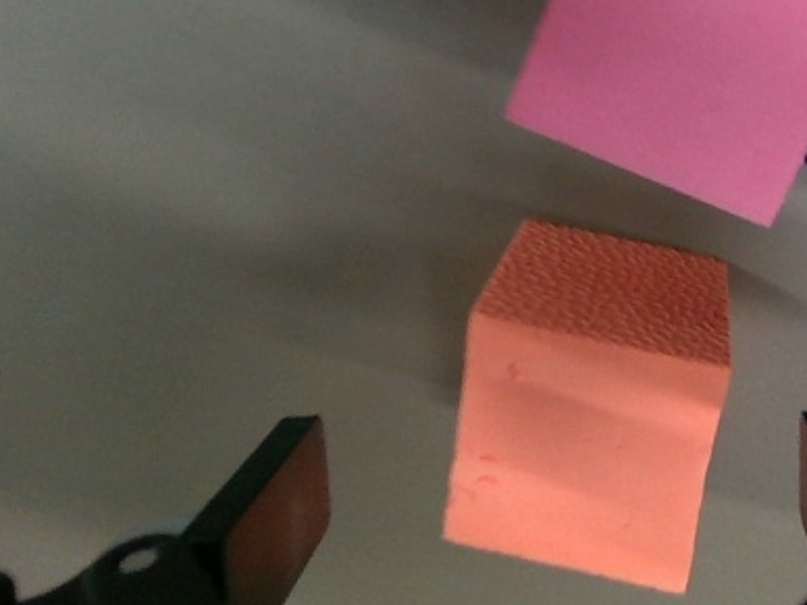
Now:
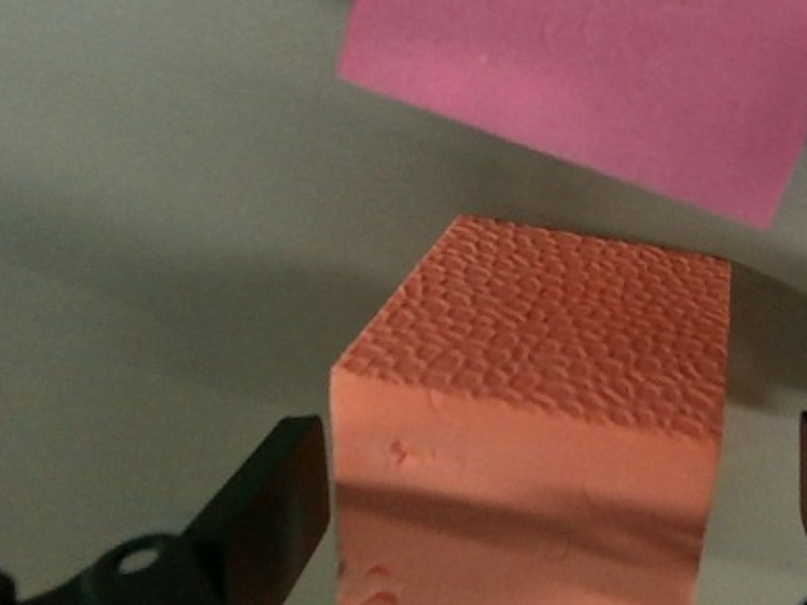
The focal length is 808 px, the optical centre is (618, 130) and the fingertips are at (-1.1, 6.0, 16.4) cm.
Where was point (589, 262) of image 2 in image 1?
[626, 256]
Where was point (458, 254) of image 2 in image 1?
[533, 246]
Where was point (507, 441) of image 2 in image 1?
[589, 364]
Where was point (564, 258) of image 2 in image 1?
[608, 253]
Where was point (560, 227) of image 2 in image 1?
[601, 231]
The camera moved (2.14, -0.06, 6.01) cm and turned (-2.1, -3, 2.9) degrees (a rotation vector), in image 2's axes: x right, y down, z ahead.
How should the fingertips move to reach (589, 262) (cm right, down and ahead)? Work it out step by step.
Match in image 1: (626, 256)
Lens distortion: small
With the camera's turn undone = (626, 256) rotated by (2.1, 3, -2.9) degrees = (674, 224)
Parallax in x = 674 − 589 = 85 px
Pixels from centre = 674 − 618 = 56 px
Depth = (focal length × move right − pixels from centre × move ahead) ÷ parallax = (808 × 2.14 − 56 × 6.01) ÷ 85 = (1729.12 − 336.56) ÷ 85 = 1392.56 ÷ 85 = 16.4 cm
Right of the camera = (x − centre x) × depth ÷ focal length = (589 − 618) × 16.4 ÷ 808 = -0.6 cm
Down from the camera = (y − centre y) × depth ÷ focal length = (262 − 130) × 16.4 ÷ 808 = 2.7 cm
From the fingertips = (right, down, depth) − fingertips = (-0.6, 2.7, 16.4) − (-1.1, 6.0, 16.4) = (0.5, -3.3, 0.0) cm
Is that point where the fingertips would close? no
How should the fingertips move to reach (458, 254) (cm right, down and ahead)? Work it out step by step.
Match in image 1: (533, 246)
Lens distortion: small
With the camera's turn undone = (533, 246) rotated by (2.1, 3, -2.9) degrees = (581, 219)
Parallax in x = 581 − 458 = 123 px
Pixels from centre = 581 − 618 = -37 px
Depth = (focal length × move right − pixels from centre × move ahead) ÷ parallax = (808 × 2.14 − (-37) × 6.01) ÷ 123 = (1729.12 − (-222.37)) ÷ 123 = 1951.49 ÷ 123 = 15.9 cm
Right of the camera = (x − centre x) × depth ÷ focal length = (458 − 618) × 15.9 ÷ 808 = -3.1 cm
Down from the camera = (y − centre y) × depth ÷ focal length = (254 − 130) × 15.9 ÷ 808 = 2.4 cm
From the fingertips = (right, down, depth) − fingertips = (-3.1, 2.4, 15.9) − (-1.1, 6.0, 16.4) = (-2.0, -3.6, -0.5) cm
Is that point where the fingertips would close? no
